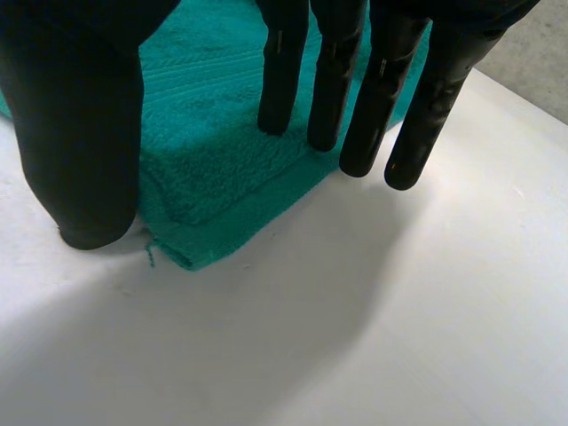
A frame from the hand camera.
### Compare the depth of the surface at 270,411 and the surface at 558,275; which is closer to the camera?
The surface at 270,411.

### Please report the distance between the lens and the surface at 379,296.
12.3 cm.

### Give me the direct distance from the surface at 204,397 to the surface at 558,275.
18.9 cm.

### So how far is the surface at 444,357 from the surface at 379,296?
2.8 cm.

